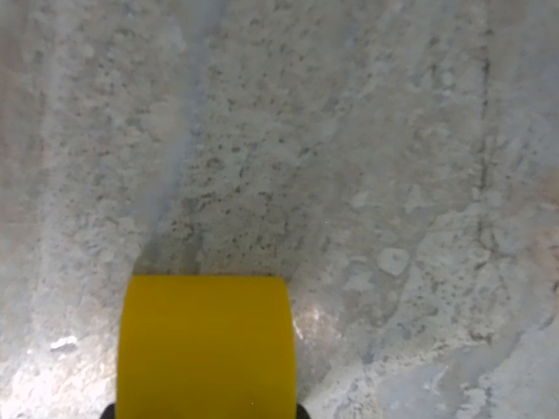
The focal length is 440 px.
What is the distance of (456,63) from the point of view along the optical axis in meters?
0.09

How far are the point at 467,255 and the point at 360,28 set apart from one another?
5.0 cm

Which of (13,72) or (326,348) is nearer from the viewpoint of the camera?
(13,72)

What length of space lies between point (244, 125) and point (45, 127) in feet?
0.12

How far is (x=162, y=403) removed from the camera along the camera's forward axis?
0.257 ft

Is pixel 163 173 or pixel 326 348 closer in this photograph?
pixel 163 173

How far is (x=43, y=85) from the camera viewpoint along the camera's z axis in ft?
0.24

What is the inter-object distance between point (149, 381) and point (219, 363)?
1.3 cm

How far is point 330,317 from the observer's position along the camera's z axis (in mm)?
101

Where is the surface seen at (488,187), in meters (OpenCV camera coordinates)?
(0.040, -0.004, 0.096)

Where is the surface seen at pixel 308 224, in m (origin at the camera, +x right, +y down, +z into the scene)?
(0.005, 0.003, 0.092)

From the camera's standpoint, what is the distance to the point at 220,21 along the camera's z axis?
0.07m

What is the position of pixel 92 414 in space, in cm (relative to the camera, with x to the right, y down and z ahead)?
(-4.4, 4.5, 9.9)

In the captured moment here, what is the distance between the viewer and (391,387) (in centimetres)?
11.1

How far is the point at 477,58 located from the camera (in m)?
0.09

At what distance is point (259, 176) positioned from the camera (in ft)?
0.28

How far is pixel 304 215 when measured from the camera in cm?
9.1

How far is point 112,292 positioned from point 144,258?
0.01m

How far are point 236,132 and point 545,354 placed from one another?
8.6 cm

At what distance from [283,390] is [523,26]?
0.07m
